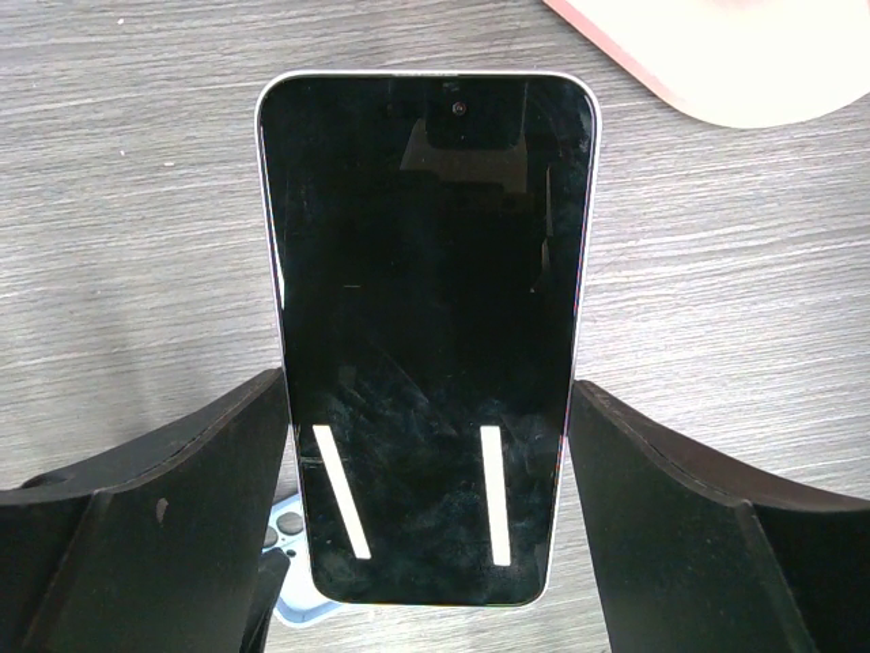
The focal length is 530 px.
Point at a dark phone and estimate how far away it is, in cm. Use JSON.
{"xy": [427, 214], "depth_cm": 12.0}
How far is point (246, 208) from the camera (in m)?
0.265
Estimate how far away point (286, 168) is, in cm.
11.7
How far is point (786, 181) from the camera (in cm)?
28.9
